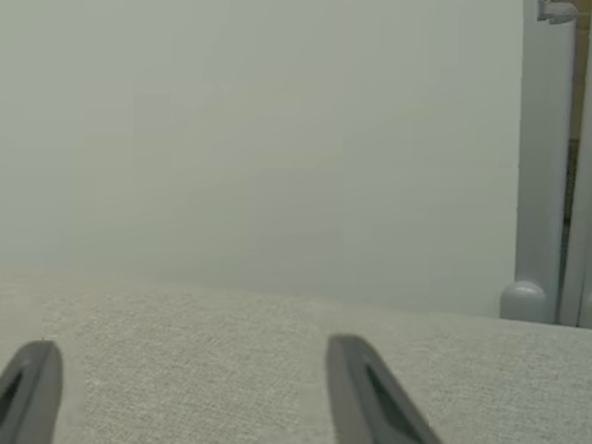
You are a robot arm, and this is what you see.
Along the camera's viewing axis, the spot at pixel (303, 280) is 77.2 centimetres out.
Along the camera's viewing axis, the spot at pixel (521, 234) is 65.4 centimetres out.
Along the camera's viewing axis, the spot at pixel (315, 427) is 29.5 centimetres out.
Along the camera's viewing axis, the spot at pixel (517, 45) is 59.5 centimetres out.
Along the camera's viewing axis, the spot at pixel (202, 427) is 30.1 centimetres out.
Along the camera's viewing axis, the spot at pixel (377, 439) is 8.8 centimetres out.
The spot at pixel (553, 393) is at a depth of 30.9 centimetres.
